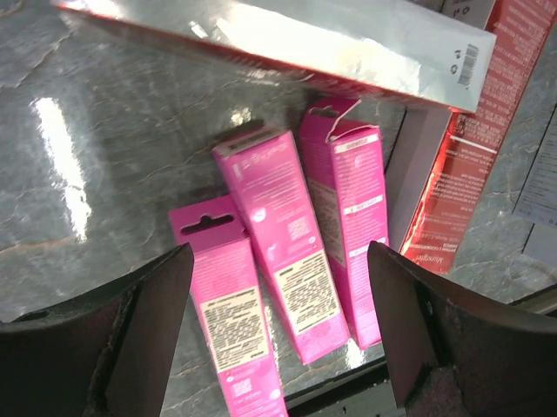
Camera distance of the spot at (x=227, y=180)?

18 centimetres.

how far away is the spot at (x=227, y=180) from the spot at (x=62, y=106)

9 centimetres.

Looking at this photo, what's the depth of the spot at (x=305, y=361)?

24 centimetres.

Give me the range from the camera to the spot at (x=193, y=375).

24 centimetres.

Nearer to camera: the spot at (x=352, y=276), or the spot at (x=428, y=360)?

The spot at (x=428, y=360).

